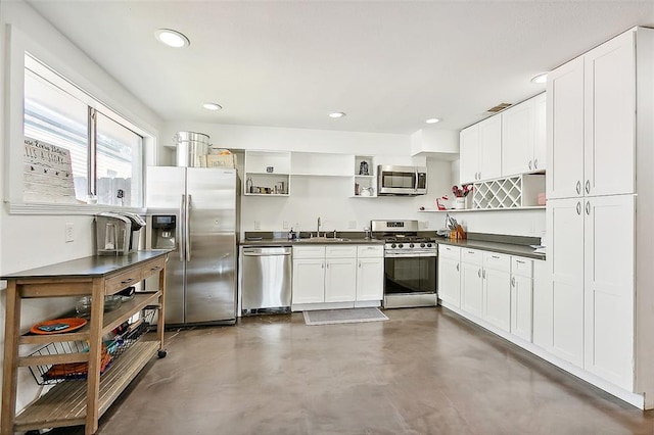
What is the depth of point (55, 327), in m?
1.751
